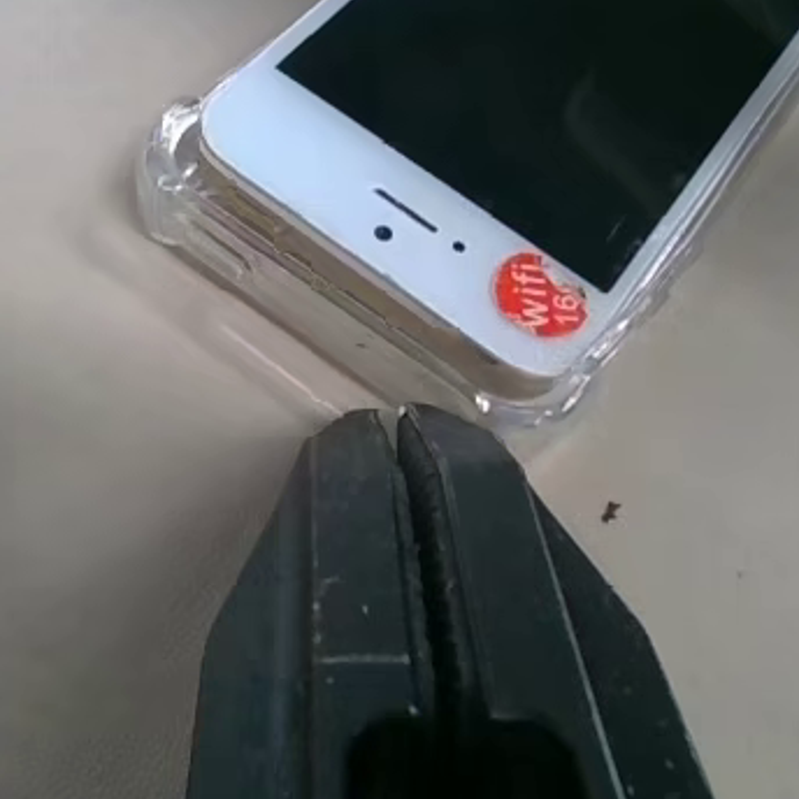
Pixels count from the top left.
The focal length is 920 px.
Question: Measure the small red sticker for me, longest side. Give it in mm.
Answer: It comes to about 11 millimetres.

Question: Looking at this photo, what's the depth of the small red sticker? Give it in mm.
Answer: The small red sticker sits about 105 millimetres away.

